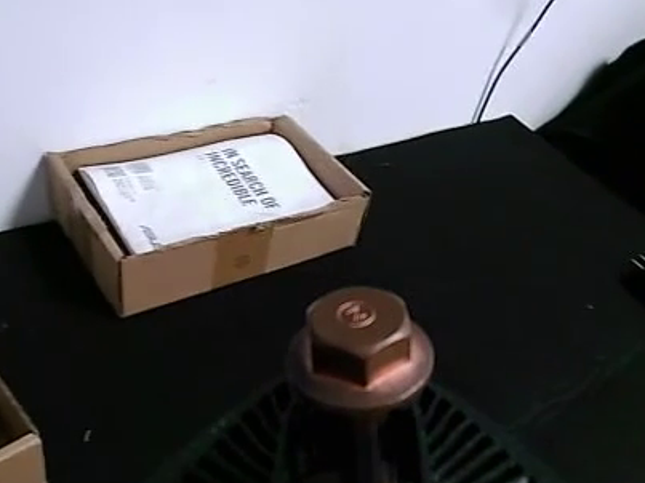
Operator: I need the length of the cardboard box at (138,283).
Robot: 18.0 cm
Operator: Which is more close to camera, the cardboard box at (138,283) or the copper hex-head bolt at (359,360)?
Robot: The copper hex-head bolt
